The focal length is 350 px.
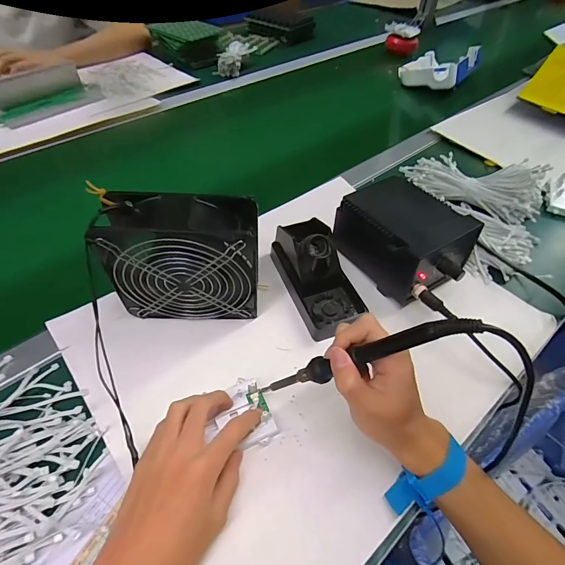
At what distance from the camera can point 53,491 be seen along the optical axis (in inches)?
11.75

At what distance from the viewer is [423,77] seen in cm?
79.3

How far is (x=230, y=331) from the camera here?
0.427m

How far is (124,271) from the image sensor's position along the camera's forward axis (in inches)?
13.39

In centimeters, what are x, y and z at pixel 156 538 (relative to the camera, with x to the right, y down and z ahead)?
(-8.6, 17.4, 23.9)

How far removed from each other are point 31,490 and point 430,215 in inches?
19.35

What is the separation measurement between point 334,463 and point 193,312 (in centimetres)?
21.6

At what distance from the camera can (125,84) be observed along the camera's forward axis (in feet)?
2.522

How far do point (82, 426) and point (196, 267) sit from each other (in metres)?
0.188

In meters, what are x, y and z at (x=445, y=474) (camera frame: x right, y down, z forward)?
(0.137, 0.161, 0.294)

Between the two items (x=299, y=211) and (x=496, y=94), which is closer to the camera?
(x=299, y=211)

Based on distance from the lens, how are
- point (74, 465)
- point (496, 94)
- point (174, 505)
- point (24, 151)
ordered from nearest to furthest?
point (174, 505) → point (74, 465) → point (24, 151) → point (496, 94)

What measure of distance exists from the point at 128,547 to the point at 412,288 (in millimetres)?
365

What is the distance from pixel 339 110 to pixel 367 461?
3.196ft

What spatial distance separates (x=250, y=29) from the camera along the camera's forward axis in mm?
1049

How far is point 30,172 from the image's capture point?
75.0 cm

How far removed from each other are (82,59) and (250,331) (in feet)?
2.998

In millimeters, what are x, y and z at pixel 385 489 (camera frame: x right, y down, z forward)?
(93, 186, 315)

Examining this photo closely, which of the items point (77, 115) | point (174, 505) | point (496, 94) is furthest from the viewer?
point (496, 94)

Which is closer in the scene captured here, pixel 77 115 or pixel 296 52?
pixel 77 115

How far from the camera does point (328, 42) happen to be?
37.65 inches

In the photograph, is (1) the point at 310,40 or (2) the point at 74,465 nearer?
(2) the point at 74,465

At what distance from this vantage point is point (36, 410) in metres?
0.338
